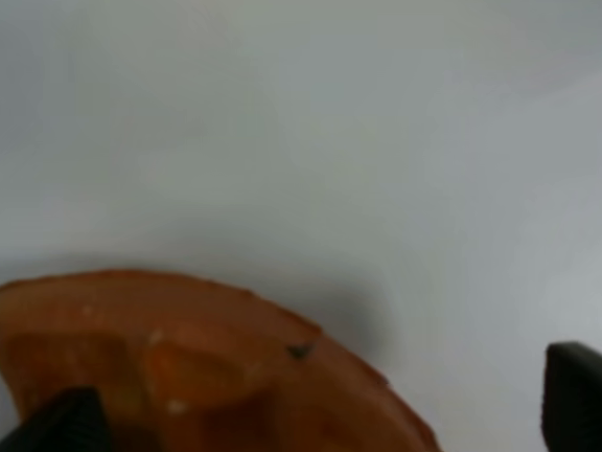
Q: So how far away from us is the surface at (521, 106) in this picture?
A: 6.1 inches
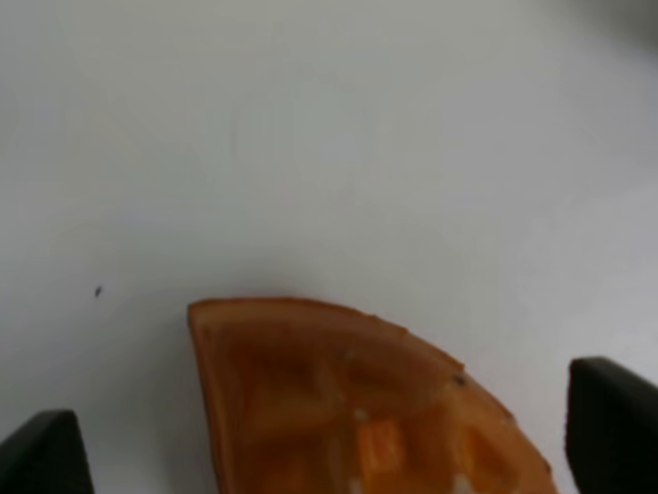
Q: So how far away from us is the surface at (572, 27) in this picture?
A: 6.8 inches
